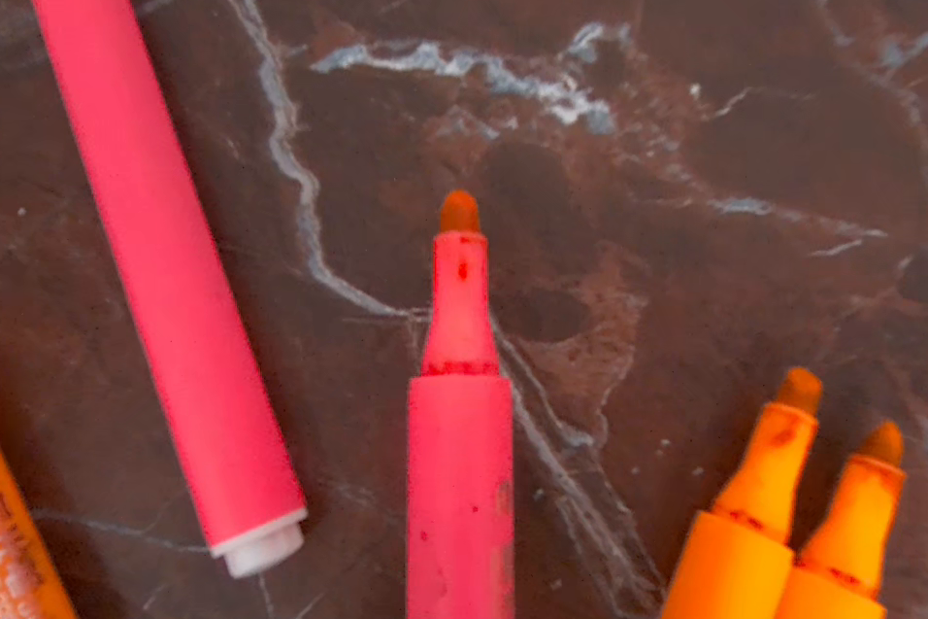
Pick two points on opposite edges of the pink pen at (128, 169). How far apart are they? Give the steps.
Real size ≈ 1.5 cm
Opposite edges: (90, 183), (182, 151)
Apparent size = √((182 − 90)² + (183 − 151)²) = 97 px
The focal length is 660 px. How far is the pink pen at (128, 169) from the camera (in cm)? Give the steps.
Distance = focal length × real size ÷ apparent size = 660 × 1.5 ÷ 97 = 10.2 cm
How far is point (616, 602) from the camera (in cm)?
10.9
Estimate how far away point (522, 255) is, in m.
0.12
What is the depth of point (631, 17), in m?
0.12
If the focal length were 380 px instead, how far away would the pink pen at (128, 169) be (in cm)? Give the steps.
Distance = focal length × real size ÷ apparent size = 380 × 1.5 ÷ 97 = 5.9 cm
